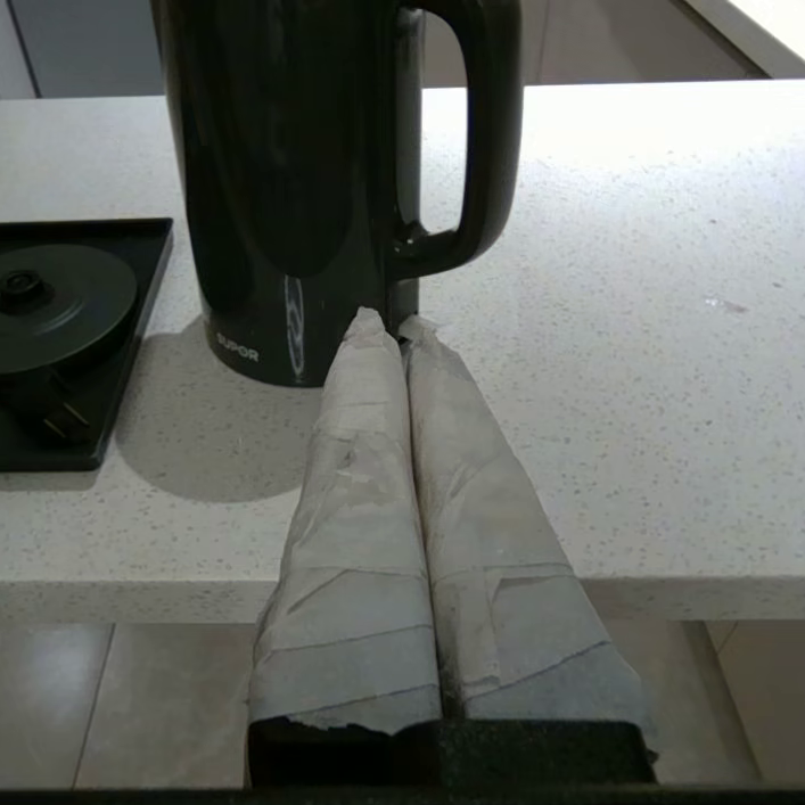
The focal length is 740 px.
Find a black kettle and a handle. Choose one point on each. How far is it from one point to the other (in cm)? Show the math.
Black kettle: pixel (294, 72), depth ≈ 30.6 cm
Handle: pixel (497, 87), depth ≈ 29.5 cm
Difference in the image plane ≈ 8.4 cm
Depth difference = 30.6 − 29.5 = 1.1 cm
Straight-line distance = √(difference in the image plane² + depth difference²) = √(8.4² + 1.1²) = 8.5 cm
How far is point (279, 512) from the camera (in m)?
0.366
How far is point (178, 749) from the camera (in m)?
1.134
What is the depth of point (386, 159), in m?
0.349
